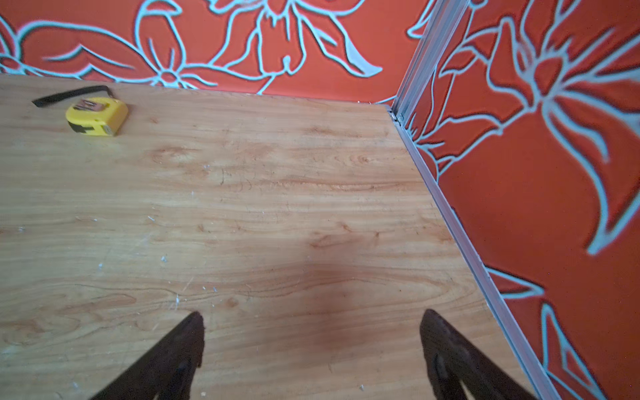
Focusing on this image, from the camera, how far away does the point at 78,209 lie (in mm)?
232

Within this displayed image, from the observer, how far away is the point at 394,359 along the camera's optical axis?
0.19m

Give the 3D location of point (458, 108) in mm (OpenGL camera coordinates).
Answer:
(238, 132, -368)

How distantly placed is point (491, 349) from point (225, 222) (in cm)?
28.9

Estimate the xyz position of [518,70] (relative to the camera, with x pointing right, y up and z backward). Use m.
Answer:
(0.255, 0.143, -0.277)

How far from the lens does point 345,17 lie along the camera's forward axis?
1.262 ft

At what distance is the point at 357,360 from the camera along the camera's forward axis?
189mm

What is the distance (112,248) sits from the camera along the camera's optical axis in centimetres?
21.4

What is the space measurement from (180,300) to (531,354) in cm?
38.5

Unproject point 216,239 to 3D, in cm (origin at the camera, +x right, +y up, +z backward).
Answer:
(-10.2, -4.4, -23.5)

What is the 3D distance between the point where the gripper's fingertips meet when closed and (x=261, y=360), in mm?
120

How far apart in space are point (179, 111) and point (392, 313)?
392 millimetres

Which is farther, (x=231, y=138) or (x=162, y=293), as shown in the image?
(x=231, y=138)

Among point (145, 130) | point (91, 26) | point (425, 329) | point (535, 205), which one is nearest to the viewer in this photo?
point (425, 329)

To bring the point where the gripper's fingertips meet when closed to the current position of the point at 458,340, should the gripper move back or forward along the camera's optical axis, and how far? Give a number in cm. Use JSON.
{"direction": "back", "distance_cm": 2.1}

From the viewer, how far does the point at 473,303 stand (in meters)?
0.24

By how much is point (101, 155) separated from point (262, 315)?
0.27 m

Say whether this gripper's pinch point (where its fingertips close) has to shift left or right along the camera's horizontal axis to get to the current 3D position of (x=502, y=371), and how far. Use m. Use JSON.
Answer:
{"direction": "right", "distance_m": 0.053}

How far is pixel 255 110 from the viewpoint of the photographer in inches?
15.22

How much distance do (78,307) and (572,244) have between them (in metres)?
0.46

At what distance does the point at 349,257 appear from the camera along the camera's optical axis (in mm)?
246

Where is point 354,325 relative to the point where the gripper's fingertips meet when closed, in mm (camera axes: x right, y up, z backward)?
(37, -61, -111)

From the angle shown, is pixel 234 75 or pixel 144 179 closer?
pixel 144 179

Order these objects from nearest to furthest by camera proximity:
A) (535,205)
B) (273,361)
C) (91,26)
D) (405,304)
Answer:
(273,361) < (405,304) < (535,205) < (91,26)

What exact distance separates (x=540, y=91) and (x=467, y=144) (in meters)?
0.10

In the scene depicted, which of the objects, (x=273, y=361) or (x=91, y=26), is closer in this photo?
(x=273, y=361)

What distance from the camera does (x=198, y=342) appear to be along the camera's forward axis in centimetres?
9.1
